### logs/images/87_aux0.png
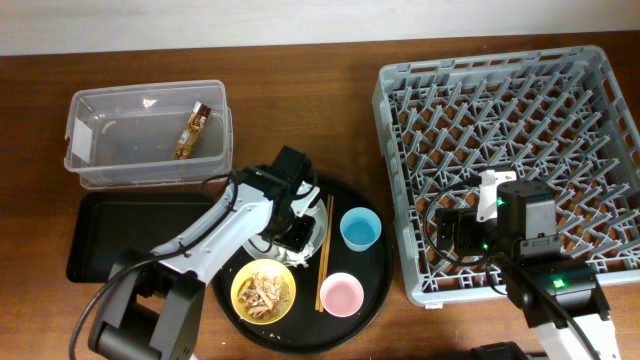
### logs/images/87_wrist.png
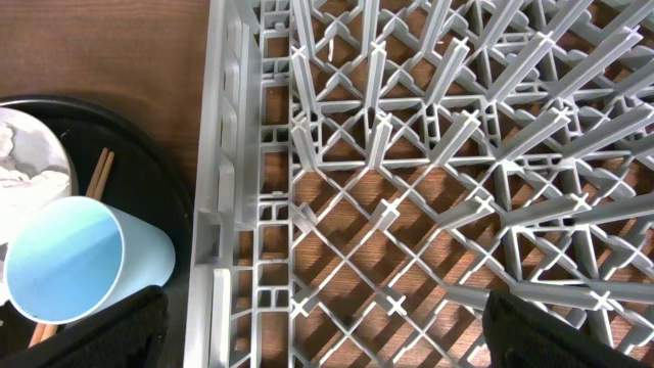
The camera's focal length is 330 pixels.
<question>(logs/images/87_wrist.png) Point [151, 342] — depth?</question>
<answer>The distance between the lens and point [151, 342] is 8.7 centimetres.</answer>
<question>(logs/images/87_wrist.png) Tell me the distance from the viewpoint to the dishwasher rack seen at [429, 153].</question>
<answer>The z-distance from the camera to the dishwasher rack seen at [429, 153] is 27.3 centimetres.</answer>
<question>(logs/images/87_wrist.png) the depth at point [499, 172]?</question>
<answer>The distance between the camera and point [499, 172] comes out to 27.1 centimetres.</answer>
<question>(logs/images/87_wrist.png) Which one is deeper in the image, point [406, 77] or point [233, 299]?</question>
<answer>Comparing how far point [233, 299] and point [406, 77] are from the camera, the farther is point [406, 77].</answer>
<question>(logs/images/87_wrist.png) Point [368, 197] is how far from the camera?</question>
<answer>Relative to the camera, point [368, 197] sits at a depth of 28.0 centimetres.</answer>
